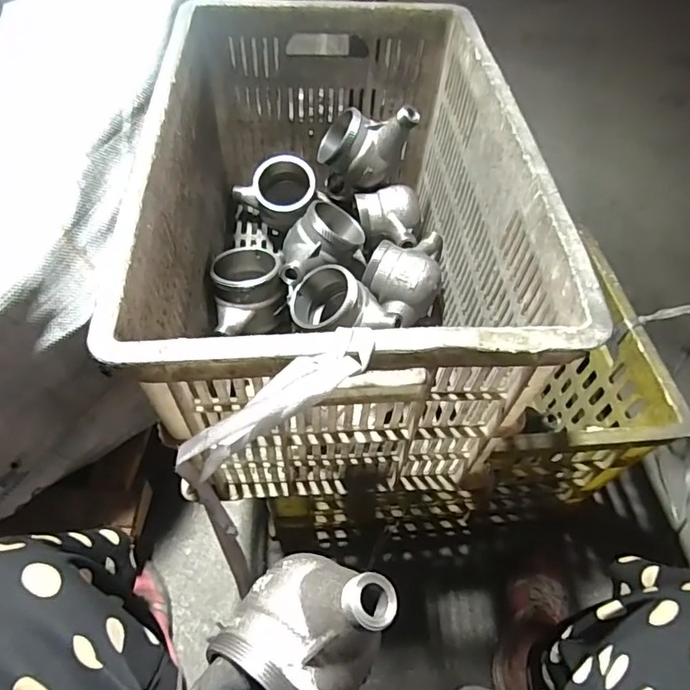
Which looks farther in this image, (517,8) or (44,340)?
(517,8)

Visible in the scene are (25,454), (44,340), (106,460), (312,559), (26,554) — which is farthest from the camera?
(106,460)

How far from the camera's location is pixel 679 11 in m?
1.660

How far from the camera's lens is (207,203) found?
23.14 inches

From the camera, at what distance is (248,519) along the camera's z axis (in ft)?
2.670

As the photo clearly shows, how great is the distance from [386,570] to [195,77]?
0.696 metres

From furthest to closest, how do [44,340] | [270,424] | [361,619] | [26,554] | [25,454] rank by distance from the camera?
[25,454], [44,340], [26,554], [270,424], [361,619]

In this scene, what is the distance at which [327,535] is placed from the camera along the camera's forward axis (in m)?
0.796

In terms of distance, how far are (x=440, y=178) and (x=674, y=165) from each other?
3.875 ft

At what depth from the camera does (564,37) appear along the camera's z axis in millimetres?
1762

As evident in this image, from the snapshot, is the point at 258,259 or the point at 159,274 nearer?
the point at 159,274

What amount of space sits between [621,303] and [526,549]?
15.63 inches

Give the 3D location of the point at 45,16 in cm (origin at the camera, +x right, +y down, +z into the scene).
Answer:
(-32.2, -35.4, 54.4)

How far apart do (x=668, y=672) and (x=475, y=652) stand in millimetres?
432

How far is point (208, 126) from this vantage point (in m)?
0.620

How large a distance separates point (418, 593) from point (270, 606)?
542mm

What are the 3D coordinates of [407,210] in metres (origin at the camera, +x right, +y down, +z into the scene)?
(0.080, -0.173, 0.659)

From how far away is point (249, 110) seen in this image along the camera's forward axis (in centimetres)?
65.3

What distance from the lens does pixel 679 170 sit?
143.6cm

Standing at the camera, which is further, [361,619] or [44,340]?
[44,340]

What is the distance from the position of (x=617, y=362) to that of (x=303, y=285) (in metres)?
0.451

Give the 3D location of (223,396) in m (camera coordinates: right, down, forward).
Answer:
(-0.087, 0.037, 0.367)

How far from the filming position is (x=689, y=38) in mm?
1669
